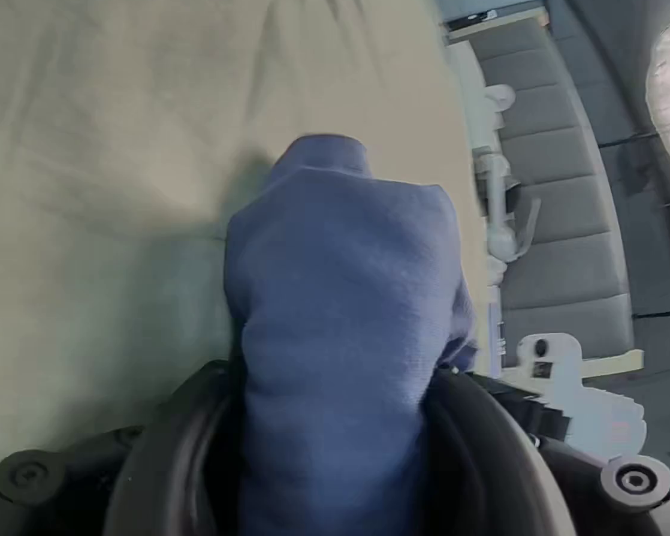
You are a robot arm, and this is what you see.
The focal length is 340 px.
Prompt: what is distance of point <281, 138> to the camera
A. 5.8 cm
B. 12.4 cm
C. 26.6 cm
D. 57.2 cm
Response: B

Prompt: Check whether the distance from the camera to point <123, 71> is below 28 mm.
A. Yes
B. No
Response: B

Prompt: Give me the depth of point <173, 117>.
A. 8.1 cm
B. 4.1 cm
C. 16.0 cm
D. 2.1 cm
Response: A

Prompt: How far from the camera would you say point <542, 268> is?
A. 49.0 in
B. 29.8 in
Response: B

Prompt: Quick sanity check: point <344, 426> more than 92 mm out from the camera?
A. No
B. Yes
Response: A

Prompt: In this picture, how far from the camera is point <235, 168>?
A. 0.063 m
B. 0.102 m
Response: B

